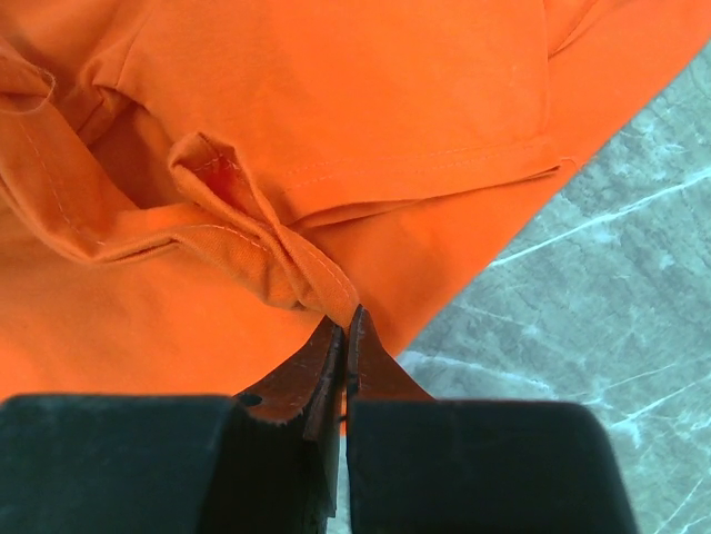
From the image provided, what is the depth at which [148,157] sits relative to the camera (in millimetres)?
183

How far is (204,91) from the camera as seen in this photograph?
0.174m

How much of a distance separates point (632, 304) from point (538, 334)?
54 mm

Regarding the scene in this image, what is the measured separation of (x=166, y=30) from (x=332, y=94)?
67mm

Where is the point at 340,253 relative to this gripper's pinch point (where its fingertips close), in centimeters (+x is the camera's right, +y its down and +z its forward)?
(-0.6, -2.4, 5.3)

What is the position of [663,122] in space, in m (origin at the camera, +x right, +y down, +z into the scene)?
(0.145, -0.069, 0.210)

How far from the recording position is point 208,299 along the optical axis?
19.3 cm

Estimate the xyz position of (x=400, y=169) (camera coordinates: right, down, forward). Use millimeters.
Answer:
(16, -41, 189)

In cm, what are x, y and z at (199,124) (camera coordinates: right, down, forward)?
(-6.7, -5.7, 17.6)

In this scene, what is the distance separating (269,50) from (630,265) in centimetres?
20.3

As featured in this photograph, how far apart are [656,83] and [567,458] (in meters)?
0.228

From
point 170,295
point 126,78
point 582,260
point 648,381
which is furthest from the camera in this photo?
point 648,381

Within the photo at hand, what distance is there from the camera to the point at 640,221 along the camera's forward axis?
0.220m

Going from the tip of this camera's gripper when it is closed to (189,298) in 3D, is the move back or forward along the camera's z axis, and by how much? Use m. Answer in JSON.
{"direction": "forward", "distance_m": 0.043}

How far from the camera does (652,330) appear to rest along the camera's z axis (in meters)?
0.235

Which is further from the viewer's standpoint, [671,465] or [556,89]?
[671,465]

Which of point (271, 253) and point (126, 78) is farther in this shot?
point (126, 78)

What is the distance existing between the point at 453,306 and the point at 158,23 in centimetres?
17.5

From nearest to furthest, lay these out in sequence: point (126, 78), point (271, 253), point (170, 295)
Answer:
point (271, 253), point (126, 78), point (170, 295)

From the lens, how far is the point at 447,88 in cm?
18.8

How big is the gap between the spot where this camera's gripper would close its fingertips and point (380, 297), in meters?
0.060

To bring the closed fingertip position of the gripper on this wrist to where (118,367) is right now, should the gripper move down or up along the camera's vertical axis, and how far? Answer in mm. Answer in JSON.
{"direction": "down", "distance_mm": 28}

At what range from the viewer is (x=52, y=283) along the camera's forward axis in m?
0.184

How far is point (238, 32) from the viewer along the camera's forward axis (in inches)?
6.76

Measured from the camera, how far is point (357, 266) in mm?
204

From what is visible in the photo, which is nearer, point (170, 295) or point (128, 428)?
point (128, 428)

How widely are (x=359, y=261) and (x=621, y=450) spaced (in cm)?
19.2
